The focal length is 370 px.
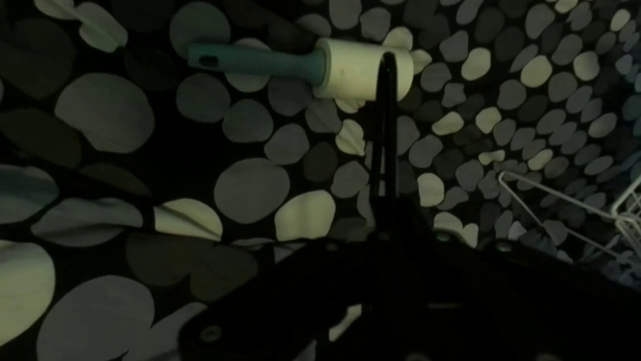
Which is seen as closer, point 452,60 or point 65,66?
point 65,66

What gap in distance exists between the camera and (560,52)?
51.8cm

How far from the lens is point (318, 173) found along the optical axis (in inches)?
17.90

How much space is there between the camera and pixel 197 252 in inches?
15.95

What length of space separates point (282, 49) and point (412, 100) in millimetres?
177

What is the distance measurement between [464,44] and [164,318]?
18.36 inches

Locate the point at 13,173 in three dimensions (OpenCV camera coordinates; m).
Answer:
(-0.278, -0.007, 0.330)

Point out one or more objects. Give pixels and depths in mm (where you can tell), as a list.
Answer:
- lint roller (305, 67): 378 mm
- black coat hanger (392, 126)

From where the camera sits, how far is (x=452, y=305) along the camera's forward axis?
0.10 m

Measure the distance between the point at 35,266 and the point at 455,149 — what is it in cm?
50.5

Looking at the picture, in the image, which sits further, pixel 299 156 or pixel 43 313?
pixel 299 156

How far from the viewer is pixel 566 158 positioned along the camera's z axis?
2.040ft

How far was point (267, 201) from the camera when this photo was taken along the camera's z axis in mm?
440

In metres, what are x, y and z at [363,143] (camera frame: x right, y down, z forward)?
(0.052, -0.049, 0.465)

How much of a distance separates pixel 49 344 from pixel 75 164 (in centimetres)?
16.5

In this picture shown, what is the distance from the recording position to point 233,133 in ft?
1.30

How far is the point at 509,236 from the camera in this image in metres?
0.66

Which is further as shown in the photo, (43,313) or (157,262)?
(157,262)
